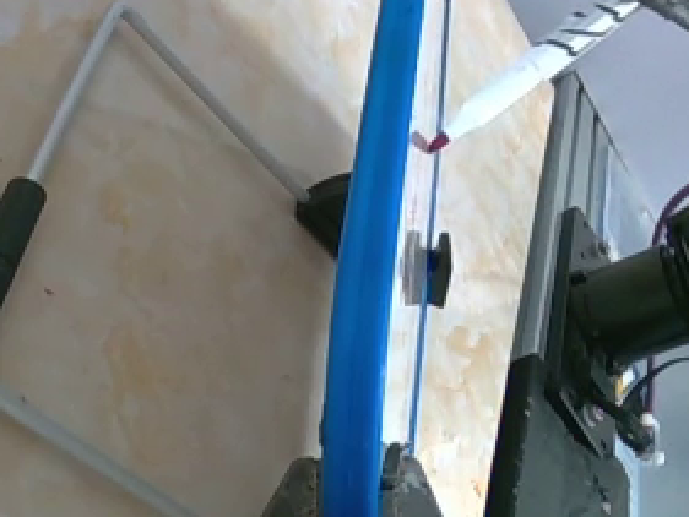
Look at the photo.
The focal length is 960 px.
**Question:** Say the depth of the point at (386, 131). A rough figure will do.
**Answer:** 4 inches

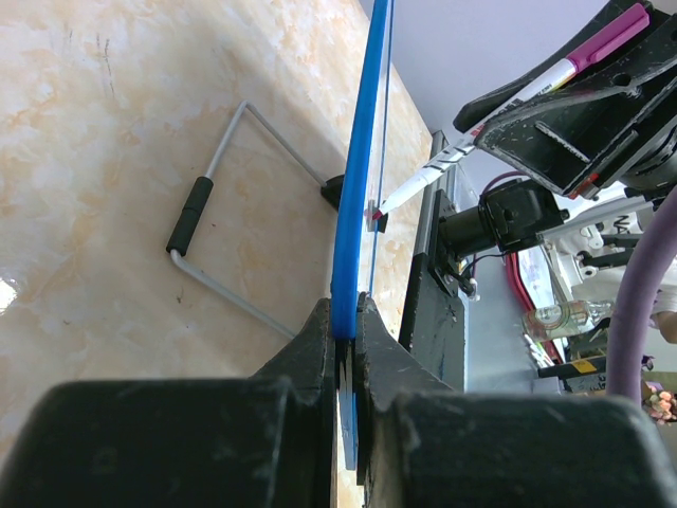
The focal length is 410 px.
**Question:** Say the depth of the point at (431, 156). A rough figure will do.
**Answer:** 28 inches

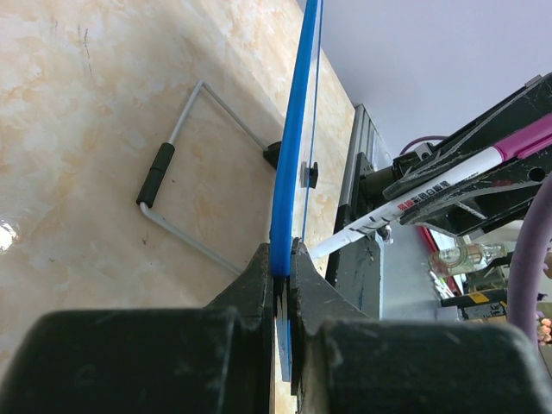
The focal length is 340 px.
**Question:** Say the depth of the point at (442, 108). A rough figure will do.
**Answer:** 31 inches

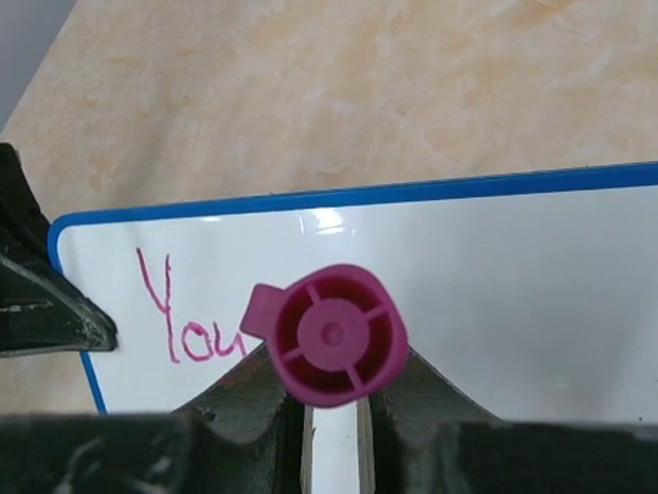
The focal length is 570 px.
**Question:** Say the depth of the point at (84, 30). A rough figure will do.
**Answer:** 25 inches

